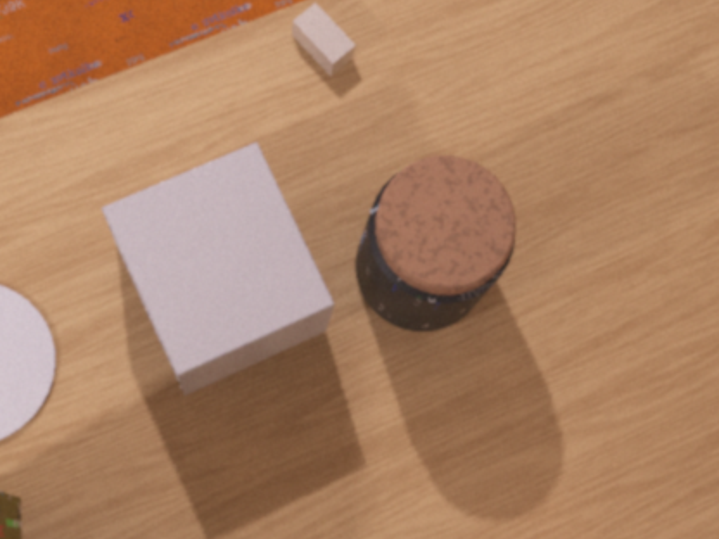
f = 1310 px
Query: In terms of distance from the camera, by what margin does the block at column 322, row 38 exceed the jar at column 434, row 242? I need it in centimeters.
Result: 12.0cm
Query: I want to know how far the spot at pixel column 168, row 254 is from the camera. I need it in centimeters.
Result: 71.2cm
Query: Guess how far the spot at pixel column 396, row 301 is from the lens. I need it in centimeters.
Result: 73.5cm
Query: Where along the depth axis is the spot at pixel column 273, row 280, counting from the camera? I need it in centimeters.
Result: 71.4cm
Query: Who's farther from the camera here, the spot at pixel column 483, row 85 or the box at column 220, row 266?
Result: The spot at pixel column 483, row 85
Query: What depth would a depth sensor at the camera report for the spot at pixel column 201, row 64? I need it in centimeters.
Result: 82.6cm
Query: what is distance of the spot at pixel column 595, row 208 to the camera
I need it in centimeters.
Result: 82.7cm
